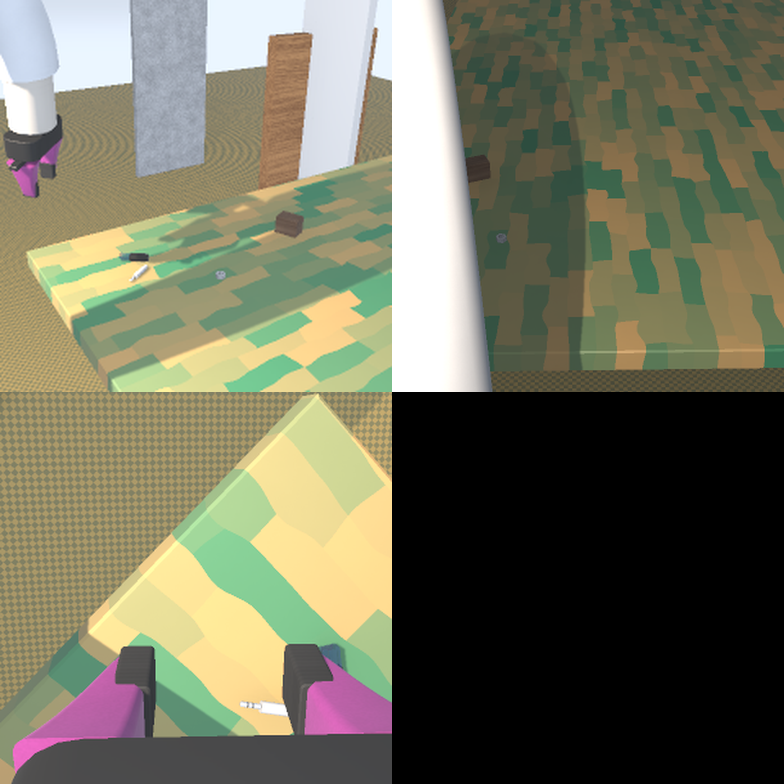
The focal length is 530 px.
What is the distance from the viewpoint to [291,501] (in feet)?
1.035

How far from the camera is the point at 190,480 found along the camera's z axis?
1.175 meters

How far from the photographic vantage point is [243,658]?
1.117ft

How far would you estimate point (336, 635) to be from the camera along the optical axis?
0.346 m

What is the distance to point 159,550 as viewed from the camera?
328mm

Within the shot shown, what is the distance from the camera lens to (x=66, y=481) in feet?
3.729

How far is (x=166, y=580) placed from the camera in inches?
12.52

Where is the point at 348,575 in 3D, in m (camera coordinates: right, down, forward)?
(0.096, -0.008, 0.335)

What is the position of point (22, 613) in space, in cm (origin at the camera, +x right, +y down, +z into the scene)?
(-39.1, 5.7, 120.6)

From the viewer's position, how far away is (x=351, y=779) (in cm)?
8.4

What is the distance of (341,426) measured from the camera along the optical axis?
30.7cm
